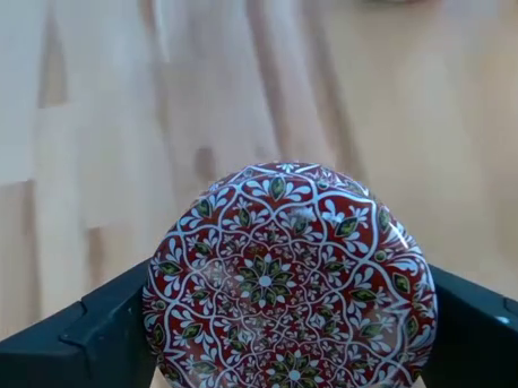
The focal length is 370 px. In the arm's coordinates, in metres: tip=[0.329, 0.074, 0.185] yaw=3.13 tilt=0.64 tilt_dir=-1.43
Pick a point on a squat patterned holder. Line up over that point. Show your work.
Squat patterned holder: pixel (291, 287)
Going straight down, the gripper lands at: (287, 267)
Error right in the image ≈ 0.002 m
Error up in the image ≈ -0.008 m
Image right, in the arm's axes = (cos(yaw), sin(yaw)) = (cos(3.13), sin(3.13)) = (-1.000, 0.012)
Image up, in the arm's axes = (-sin(yaw), cos(yaw)) = (-0.012, -1.000)
Move = error right × image right + error up × image up = 0.002 × (-1.000, 0.012) + (-0.008) × (-0.012, -1.000) = (-0.002, 0.008) m
New position = tip + move = (0.329, 0.074) + (-0.002, 0.008) = (0.327, 0.082) m
Length of the move = √((-0.002)² + 0.008²) = 0.008 m
Lined up before the move (within 0.02 m)? 0.008 < 0.02, so yes
